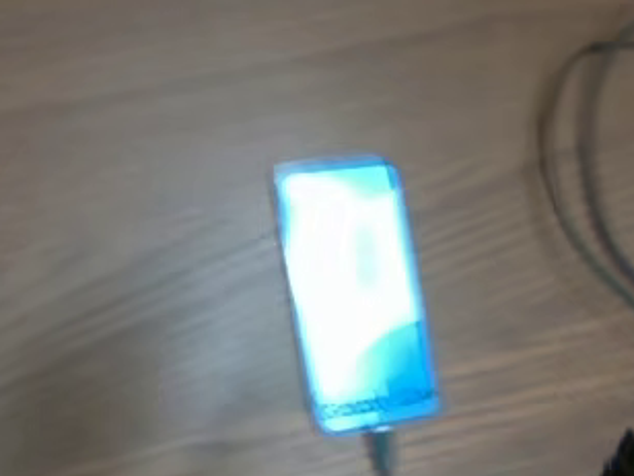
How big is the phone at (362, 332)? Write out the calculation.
Physical size ~ 16.4 cm
Endpoints: (333, 159), (378, 427)
Size in the image = sqrt((378 - 333)**2 + (427 - 159)**2) = 272 px
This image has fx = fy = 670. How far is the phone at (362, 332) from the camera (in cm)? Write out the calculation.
Distance from the camera = focal length * physical size / size in the image = 670 * 16.4 / 272 = 40.4 cm
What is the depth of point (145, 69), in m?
0.415
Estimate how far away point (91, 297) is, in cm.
38.4
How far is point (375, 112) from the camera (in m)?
0.435
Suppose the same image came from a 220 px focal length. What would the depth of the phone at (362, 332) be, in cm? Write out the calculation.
Distance from the camera = focal length * physical size / size in the image = 220 * 16.4 / 272 = 13.3 cm
